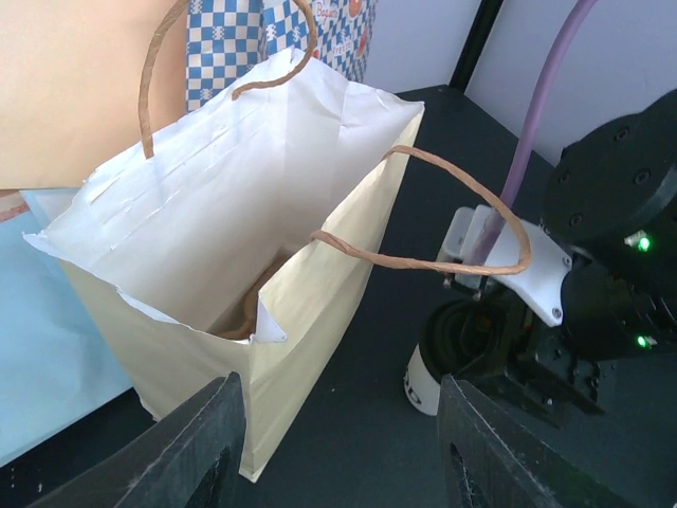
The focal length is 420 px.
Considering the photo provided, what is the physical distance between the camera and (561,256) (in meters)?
0.249

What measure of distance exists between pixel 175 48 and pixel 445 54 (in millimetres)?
599

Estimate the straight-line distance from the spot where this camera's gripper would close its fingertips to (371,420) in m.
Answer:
0.340

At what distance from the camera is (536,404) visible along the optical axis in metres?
0.249

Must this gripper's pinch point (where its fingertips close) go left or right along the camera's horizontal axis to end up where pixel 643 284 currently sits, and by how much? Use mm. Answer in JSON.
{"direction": "right", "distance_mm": 123}

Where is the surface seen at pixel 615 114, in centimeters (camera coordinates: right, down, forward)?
(45.7, -23.6, 68.1)

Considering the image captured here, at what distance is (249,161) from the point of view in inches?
12.35

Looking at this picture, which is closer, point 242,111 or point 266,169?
point 242,111

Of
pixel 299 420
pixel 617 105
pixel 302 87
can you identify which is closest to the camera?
pixel 302 87

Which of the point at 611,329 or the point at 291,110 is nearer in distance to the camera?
the point at 611,329

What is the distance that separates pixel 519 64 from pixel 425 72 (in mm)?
180

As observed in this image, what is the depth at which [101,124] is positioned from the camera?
1.362 feet

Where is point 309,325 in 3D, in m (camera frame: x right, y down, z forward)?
(-0.017, 0.038, 0.229)

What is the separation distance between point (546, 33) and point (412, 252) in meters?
0.508

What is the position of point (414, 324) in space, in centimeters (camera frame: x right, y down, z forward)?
(8.7, 7.9, 48.7)

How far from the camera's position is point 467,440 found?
7.8 centimetres

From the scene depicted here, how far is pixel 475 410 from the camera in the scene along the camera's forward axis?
75mm

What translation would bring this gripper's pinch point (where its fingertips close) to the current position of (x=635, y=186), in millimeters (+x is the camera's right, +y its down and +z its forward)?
(104, -58, 50)

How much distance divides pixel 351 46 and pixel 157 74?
0.719ft

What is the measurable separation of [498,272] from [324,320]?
112 mm

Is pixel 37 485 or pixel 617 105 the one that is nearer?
pixel 37 485

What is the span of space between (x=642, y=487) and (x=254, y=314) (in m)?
0.424

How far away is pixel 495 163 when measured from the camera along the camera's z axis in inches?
28.55

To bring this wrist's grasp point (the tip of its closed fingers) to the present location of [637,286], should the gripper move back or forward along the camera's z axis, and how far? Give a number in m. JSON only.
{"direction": "forward", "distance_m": 0.077}

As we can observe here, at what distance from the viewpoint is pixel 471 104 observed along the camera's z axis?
2.783 ft

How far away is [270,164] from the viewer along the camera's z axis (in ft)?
1.123

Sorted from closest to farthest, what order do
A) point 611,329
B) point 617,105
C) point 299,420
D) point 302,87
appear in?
point 611,329 < point 302,87 < point 299,420 < point 617,105
